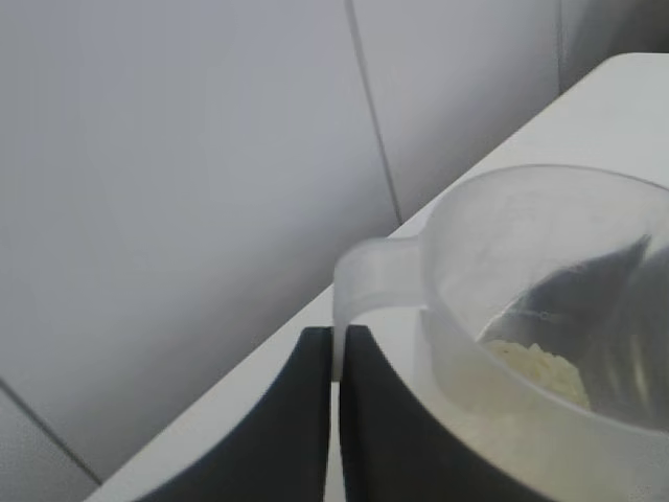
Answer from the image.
<question>I'd like the distance from the camera to the spot at (139, 265). Tell me briefly.</question>
<answer>430 mm from the camera.</answer>
<question>Between the spot at (536, 103) and the spot at (211, 177), what's the distance? Tell me briefly.</question>
<answer>Around 476 mm, point to point.</answer>
<question>Camera-wise, the spot at (536, 103) or the spot at (132, 419), which is closer? Tell me briefly.</question>
<answer>The spot at (132, 419) is nearer.</answer>
<question>Give me the range from the camera to the spot at (469, 133). Tell me briefly.</question>
<answer>The camera is 654 mm from the spot at (469, 133).</answer>
